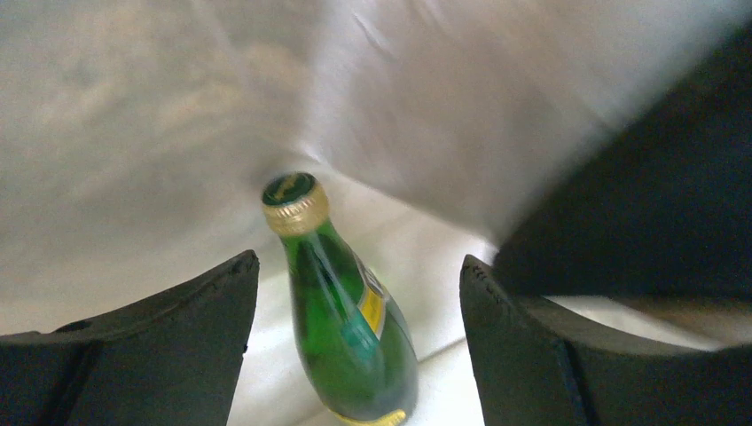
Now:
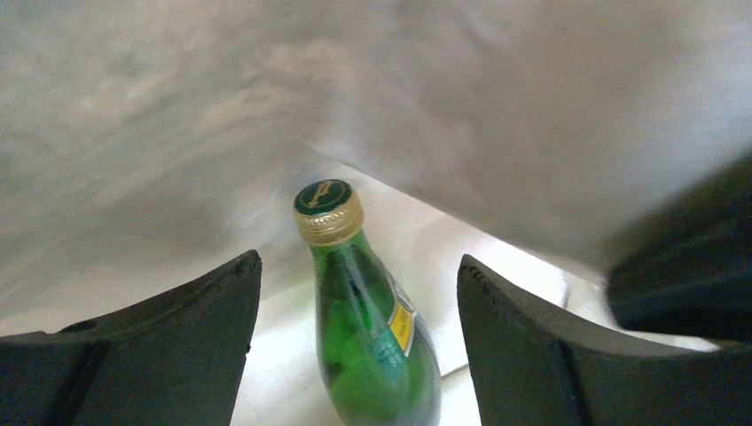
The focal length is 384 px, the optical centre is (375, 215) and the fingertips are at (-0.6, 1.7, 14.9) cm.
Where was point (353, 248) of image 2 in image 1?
[321, 237]
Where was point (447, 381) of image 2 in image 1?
[424, 365]
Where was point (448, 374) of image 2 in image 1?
[425, 358]
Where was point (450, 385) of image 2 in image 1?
[426, 368]
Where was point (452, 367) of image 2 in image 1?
[429, 352]
